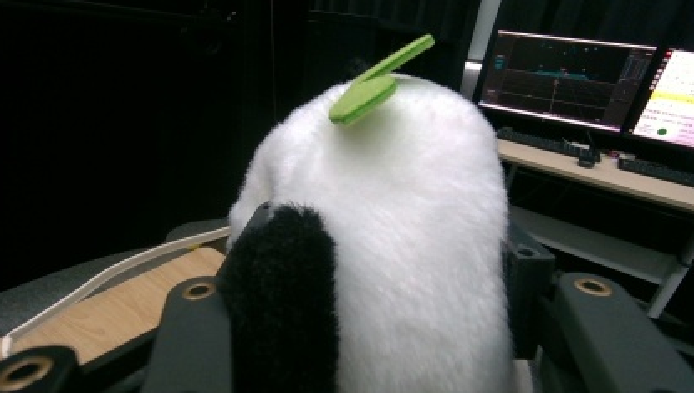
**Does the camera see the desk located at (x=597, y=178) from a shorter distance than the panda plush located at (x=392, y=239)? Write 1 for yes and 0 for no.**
0

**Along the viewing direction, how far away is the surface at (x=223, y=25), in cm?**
131.7 cm

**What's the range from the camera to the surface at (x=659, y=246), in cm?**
159.1 cm

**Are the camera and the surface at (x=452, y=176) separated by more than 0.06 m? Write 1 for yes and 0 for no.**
1

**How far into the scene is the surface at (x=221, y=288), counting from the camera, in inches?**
2.7 in

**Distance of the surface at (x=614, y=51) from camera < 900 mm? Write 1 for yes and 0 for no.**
0

